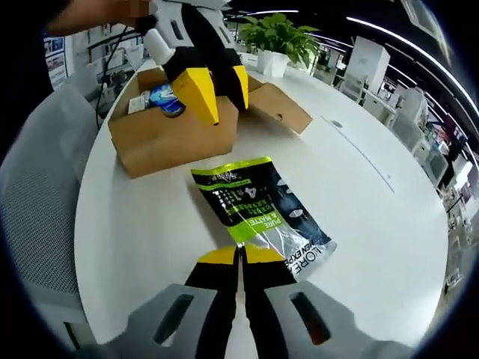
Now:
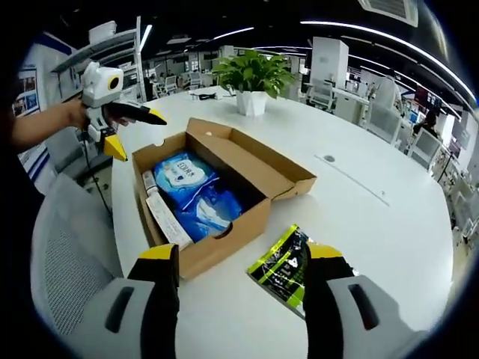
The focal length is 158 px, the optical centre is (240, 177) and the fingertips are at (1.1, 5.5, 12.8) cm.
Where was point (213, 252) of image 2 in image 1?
[159, 137]
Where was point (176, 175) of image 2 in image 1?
[168, 92]
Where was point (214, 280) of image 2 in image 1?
[154, 182]
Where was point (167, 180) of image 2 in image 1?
[159, 95]
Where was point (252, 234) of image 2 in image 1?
[212, 142]
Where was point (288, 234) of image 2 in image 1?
[256, 162]
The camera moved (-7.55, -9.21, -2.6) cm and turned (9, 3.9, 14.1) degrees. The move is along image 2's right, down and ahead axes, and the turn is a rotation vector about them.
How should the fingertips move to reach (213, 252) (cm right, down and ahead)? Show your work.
Same point in image 1: (159, 137)
Lens distortion: too large to triangulate
Depth by eye ~ 18.6 cm
Right of the camera ~ -3.5 cm
Down from the camera ~ 9.8 cm
From the fingertips = (right, down, depth) - fingertips = (-3.5, 9.8, 18.6) - (1.1, 5.5, 12.8) = (-4.6, 4.3, 5.8) cm
Between the fingers? no
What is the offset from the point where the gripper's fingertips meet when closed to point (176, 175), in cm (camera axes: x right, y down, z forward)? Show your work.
Same point in image 1: (168, 92)
Lens distortion: too large to triangulate
Depth by eye ~ 32.4 cm
Right of the camera ~ -13.9 cm
Down from the camera ~ -0.4 cm
From the fingertips = (right, down, depth) - fingertips = (-13.9, -0.4, 32.4) - (1.1, 5.5, 12.8) = (-15.0, -5.9, 19.6) cm
Between the fingers? no
